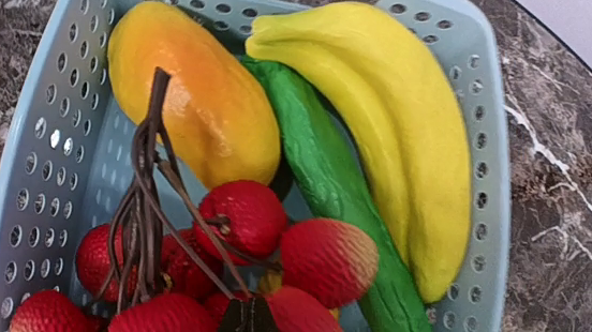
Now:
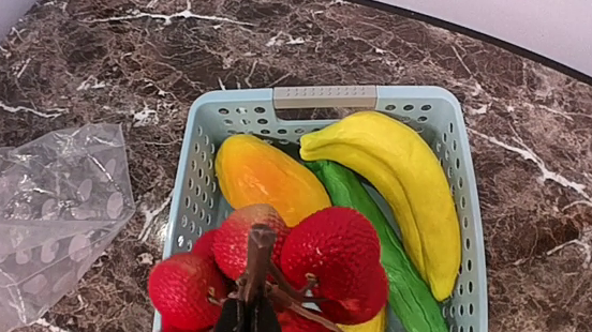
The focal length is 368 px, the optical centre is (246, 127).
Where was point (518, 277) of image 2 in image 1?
hidden
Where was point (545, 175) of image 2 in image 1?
[536, 146]
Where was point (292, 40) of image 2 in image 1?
out of view
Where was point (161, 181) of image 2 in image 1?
hidden
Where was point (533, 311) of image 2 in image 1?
[513, 305]
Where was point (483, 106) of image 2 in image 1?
hidden
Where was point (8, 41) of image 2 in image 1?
out of view
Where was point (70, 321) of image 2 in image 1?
out of view
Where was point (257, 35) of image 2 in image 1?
out of view
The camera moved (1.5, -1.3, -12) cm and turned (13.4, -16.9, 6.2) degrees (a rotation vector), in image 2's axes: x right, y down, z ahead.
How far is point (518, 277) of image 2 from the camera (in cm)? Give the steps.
In image 1: hidden, so can't triangulate
Depth ≈ 24.0 cm
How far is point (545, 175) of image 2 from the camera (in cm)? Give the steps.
In image 1: (536, 146)
Lens distortion: too large to triangulate
Depth ≈ 27.7 cm
